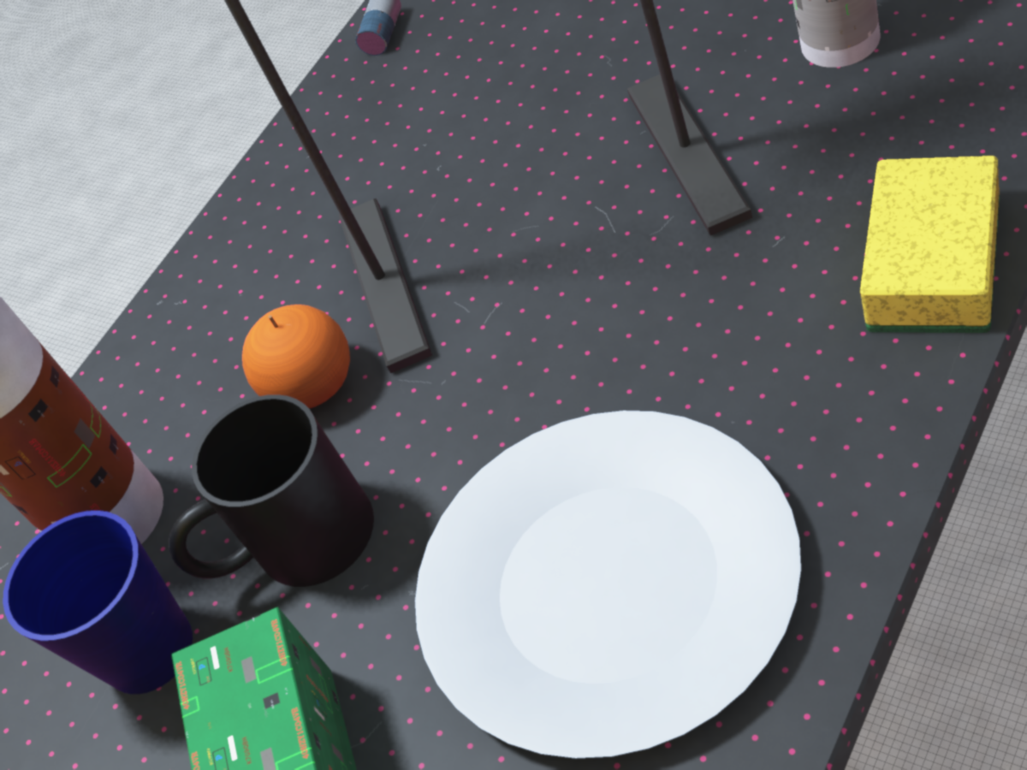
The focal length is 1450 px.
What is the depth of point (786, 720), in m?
0.73
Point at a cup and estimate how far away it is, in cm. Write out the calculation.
Location: (84, 587)
Edges: (70, 661), (139, 541)
Size in the image = sqrt((139 - 70)^2 + (661 - 541)^2) = 138 px
Actual size: about 7.6 cm
Distance from the camera = focal length * actual size / size in the image = 1450 * 7.6 / 138 = 79.9 cm
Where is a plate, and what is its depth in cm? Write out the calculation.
Location: (608, 583)
Edges: (431, 672), (784, 496)
Size in the image = sqrt((784 - 431)^2 + (672 - 496)^2) = 394 px
Actual size: about 21.6 cm
Distance from the camera = focal length * actual size / size in the image = 1450 * 21.6 / 394 = 79.5 cm
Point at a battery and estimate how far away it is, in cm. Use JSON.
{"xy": [377, 26], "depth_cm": 116.0}
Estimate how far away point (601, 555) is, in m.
0.82
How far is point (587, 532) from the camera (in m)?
0.83
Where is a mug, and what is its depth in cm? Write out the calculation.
Location: (287, 519)
Edges: (267, 573), (283, 395)
Size in the image = sqrt((283 - 267)^2 + (573 - 395)^2) = 179 px
Actual size: about 10.9 cm
Distance from the camera = focal length * actual size / size in the image = 1450 * 10.9 / 179 = 88.3 cm
